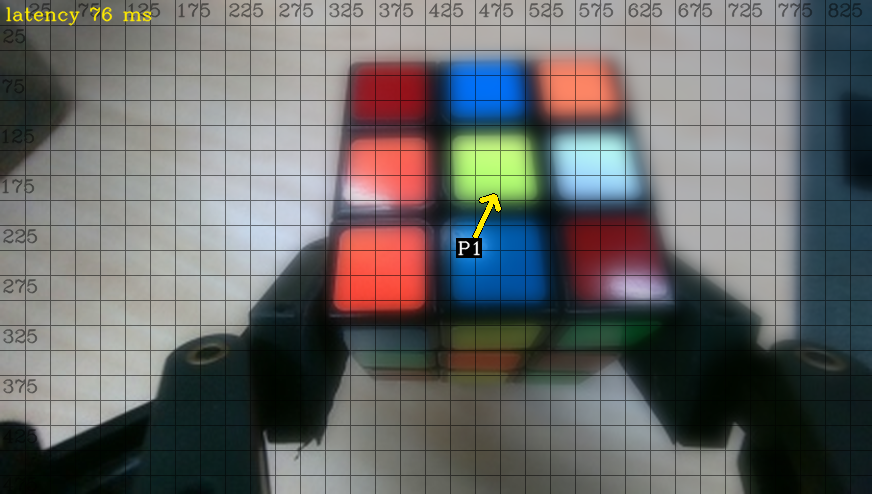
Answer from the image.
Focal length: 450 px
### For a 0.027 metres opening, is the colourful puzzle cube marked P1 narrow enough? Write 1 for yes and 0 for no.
0

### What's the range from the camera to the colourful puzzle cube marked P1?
0.070 metres

